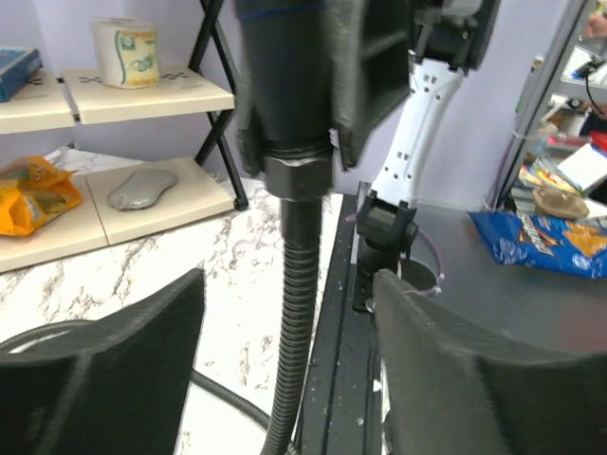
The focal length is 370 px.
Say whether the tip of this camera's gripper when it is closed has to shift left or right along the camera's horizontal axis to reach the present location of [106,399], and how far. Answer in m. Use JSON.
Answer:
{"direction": "left", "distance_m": 0.033}

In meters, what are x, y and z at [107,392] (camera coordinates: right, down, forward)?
(-0.040, 0.032, 0.074)

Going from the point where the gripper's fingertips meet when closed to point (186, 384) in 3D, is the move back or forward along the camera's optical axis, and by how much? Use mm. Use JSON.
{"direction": "back", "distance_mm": 26}

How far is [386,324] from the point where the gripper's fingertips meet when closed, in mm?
43

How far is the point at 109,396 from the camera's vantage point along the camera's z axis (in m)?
0.075

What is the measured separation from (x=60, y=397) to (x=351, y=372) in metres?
0.458

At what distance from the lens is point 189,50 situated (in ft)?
2.516

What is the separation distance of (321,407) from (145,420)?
1.263ft

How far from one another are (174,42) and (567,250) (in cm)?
87.2

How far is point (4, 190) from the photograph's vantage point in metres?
0.555

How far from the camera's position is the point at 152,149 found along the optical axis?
89.9cm

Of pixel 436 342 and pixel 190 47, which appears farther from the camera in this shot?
pixel 190 47

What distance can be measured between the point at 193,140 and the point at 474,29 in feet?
2.086

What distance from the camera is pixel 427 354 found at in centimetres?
8.5

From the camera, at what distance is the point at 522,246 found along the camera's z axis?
67.3cm

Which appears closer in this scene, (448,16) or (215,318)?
(448,16)

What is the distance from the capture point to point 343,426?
422 millimetres

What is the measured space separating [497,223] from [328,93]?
0.738 meters

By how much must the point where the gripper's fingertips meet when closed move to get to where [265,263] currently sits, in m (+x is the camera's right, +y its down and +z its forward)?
(-0.063, 0.034, 0.484)

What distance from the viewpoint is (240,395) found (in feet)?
1.419

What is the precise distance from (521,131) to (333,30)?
764 millimetres

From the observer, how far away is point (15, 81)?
543 mm

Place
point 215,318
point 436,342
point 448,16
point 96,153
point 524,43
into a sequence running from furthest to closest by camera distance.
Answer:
point 96,153 > point 524,43 > point 215,318 > point 448,16 > point 436,342

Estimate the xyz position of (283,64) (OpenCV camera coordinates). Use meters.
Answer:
(-0.006, -0.043, 0.095)

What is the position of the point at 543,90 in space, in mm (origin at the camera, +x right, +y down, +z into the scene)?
(439, -261, 678)

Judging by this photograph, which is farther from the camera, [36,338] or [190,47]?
[190,47]

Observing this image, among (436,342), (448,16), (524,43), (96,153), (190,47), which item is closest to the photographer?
(436,342)
